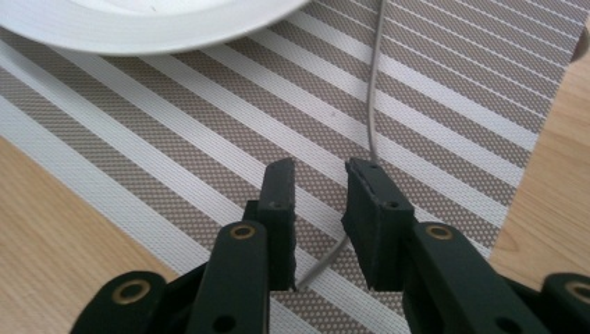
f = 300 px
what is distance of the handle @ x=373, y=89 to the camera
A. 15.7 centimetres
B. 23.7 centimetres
A
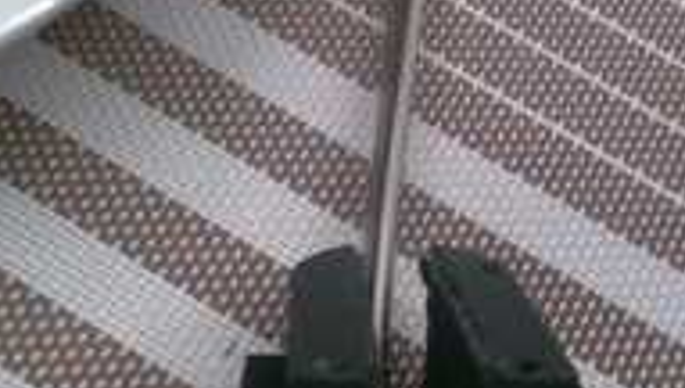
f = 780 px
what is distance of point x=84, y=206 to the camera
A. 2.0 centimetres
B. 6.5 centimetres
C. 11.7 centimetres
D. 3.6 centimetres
C
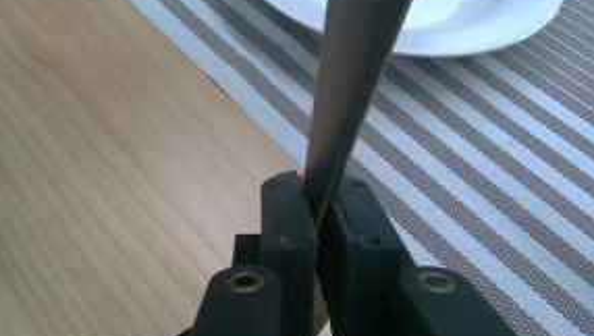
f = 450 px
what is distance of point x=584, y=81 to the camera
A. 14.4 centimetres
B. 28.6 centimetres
B
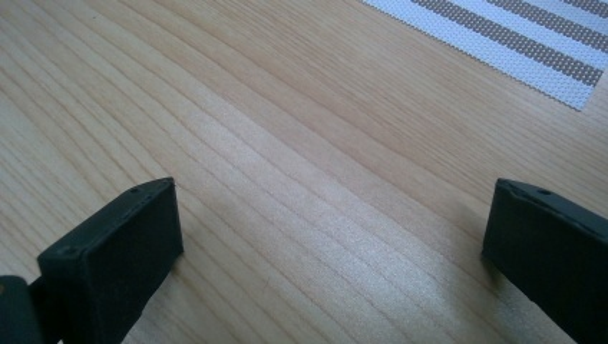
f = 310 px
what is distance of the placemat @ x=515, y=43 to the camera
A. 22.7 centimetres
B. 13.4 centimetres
B
